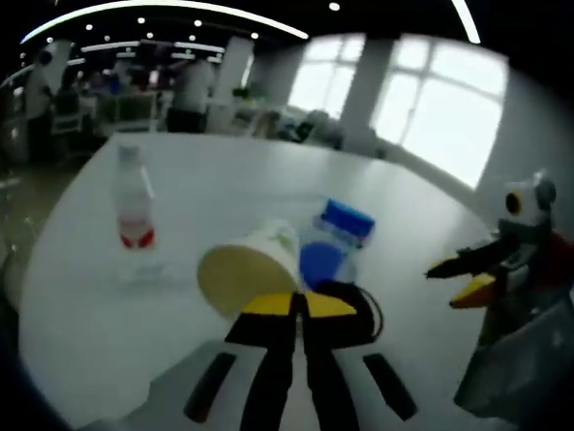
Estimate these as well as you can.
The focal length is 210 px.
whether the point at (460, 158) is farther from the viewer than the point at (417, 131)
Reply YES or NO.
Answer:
NO
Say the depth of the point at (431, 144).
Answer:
188cm
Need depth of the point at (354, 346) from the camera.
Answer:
6cm
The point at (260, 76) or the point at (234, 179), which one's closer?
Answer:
the point at (234, 179)
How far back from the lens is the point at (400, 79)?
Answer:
202cm
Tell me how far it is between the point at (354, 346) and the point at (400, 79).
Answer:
309cm
